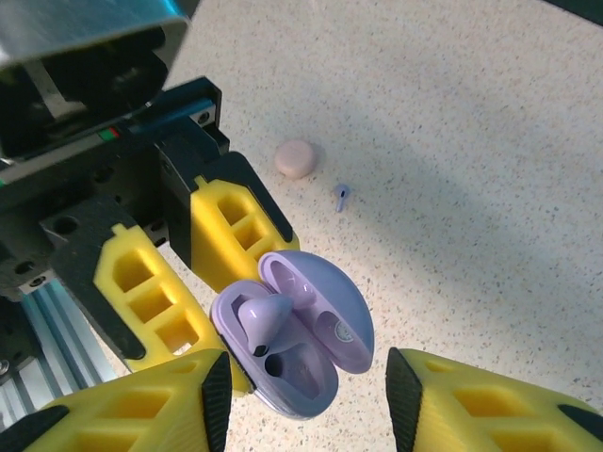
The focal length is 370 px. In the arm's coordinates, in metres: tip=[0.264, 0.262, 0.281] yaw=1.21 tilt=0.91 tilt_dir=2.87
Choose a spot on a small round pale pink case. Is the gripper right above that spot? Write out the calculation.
Small round pale pink case: pixel (295, 157)
Going straight down, the gripper lands at: (317, 373)
Error right in the picture ≈ -0.041 m
Error up in the picture ≈ 0.251 m
Picture right, in the arm's axes = (cos(yaw), sin(yaw)) = (cos(1.21), sin(1.21)) = (0.353, 0.936)
Picture up, in the arm's axes = (-sin(yaw), cos(yaw)) = (-0.936, 0.353)
Move = error right * picture right + error up * picture up = -0.041 * (0.353, 0.936) + 0.251 * (-0.936, 0.353) = (-0.249, 0.050) m
New position = tip + move = (0.264, 0.262) + (-0.249, 0.050) = (0.015, 0.312) m
Length of the move = sqrt((-0.249)^2 + 0.050^2) = 0.254 m
Lined up (within 0.02 m)? 0.254 >= 0.02, so no
